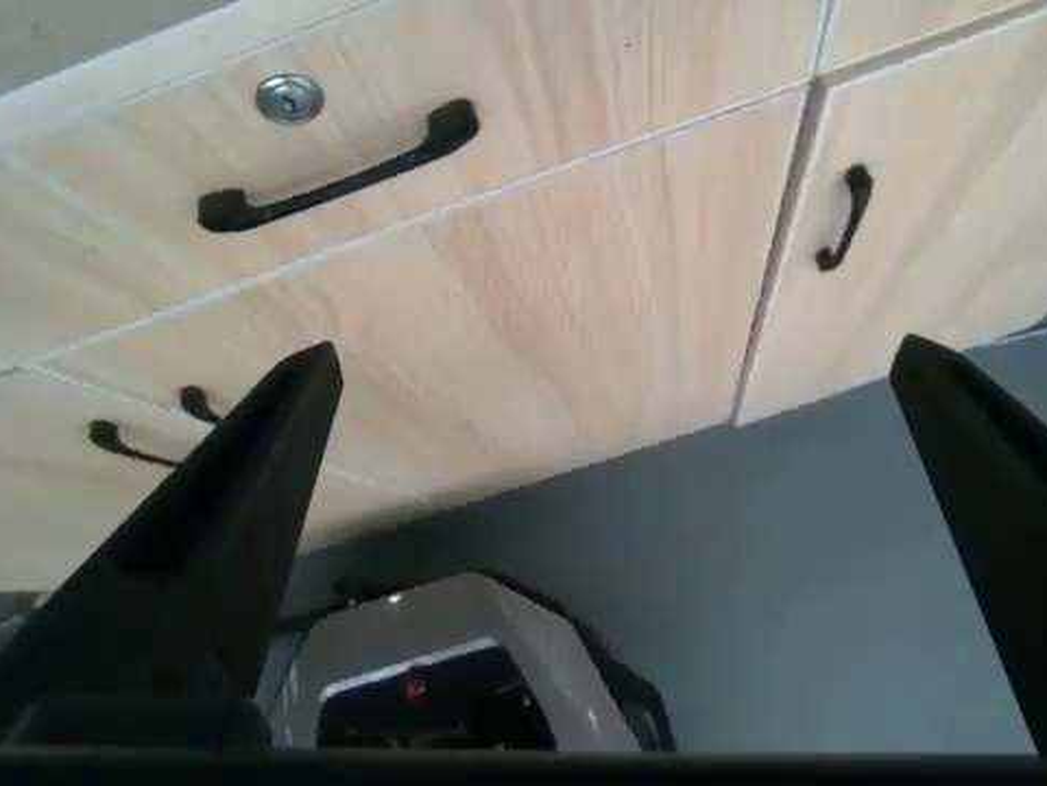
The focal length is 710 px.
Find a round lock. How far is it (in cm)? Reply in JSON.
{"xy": [284, 97], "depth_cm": 26.6}
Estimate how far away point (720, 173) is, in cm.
41.5
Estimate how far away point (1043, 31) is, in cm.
38.3
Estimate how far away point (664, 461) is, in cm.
111.5
